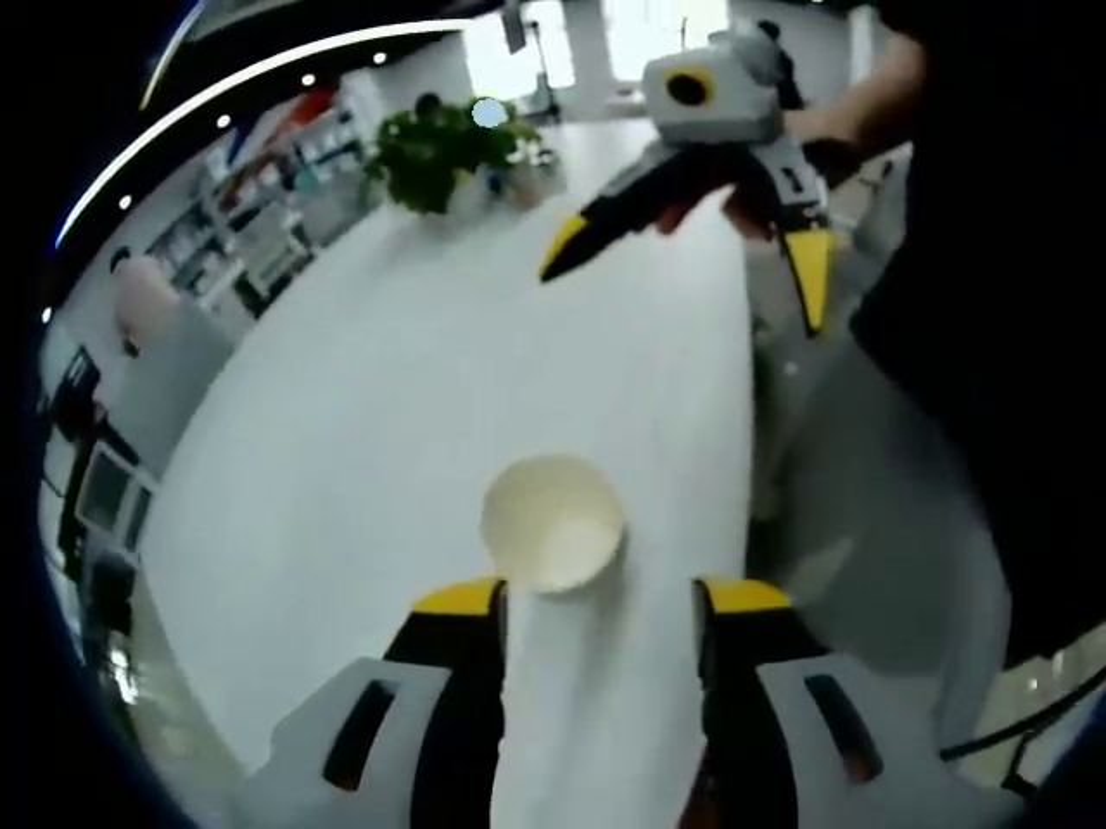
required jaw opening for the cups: 0.07m.
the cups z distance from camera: 0.18m.
